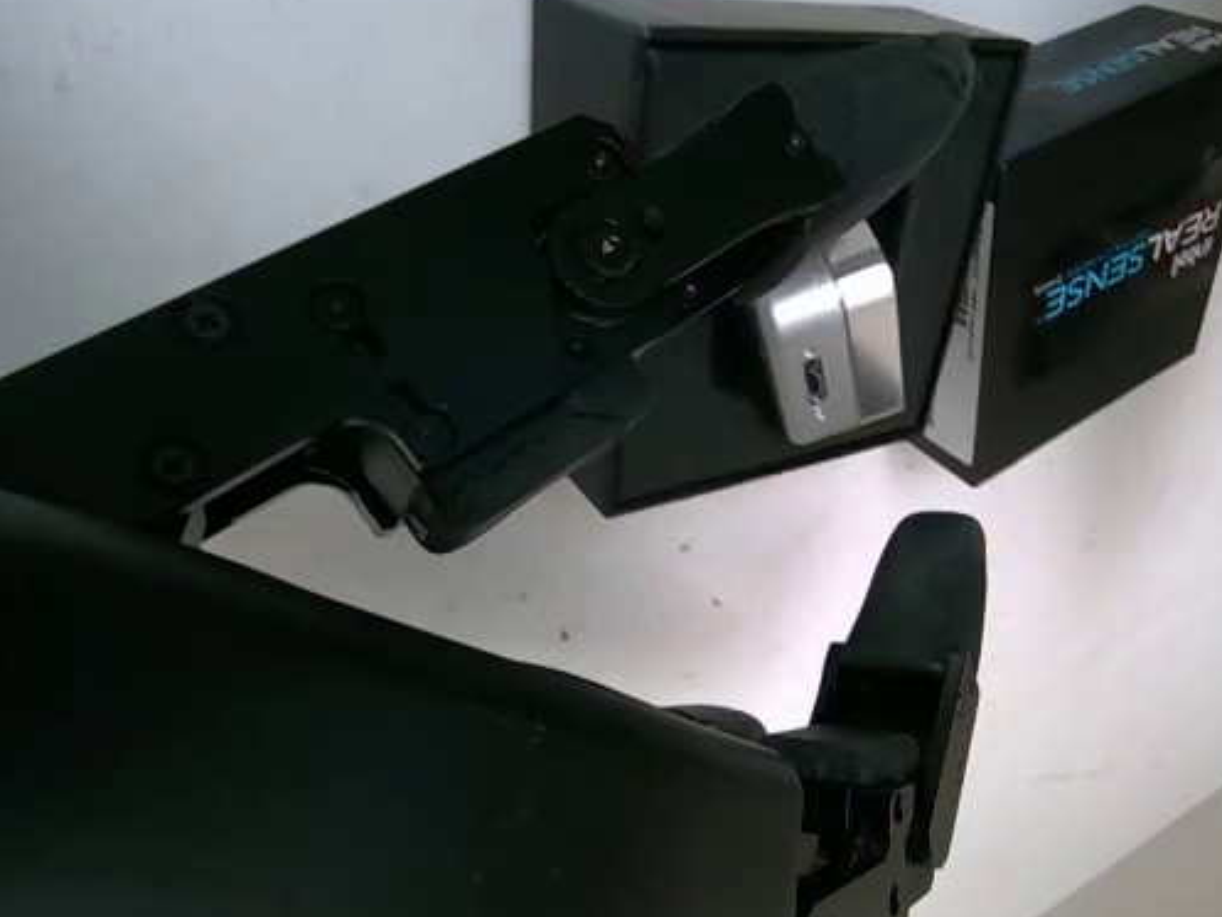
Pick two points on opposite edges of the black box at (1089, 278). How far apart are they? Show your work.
Actual span ≈ 11.4 cm
Opposite edges: (1039, 446), (1169, 13)
Span in the image = √((1169 − 1039)² + (446 − 13)²) = 452 px
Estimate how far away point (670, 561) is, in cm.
27.0
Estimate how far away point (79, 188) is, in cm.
14.5
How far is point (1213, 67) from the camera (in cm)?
22.2
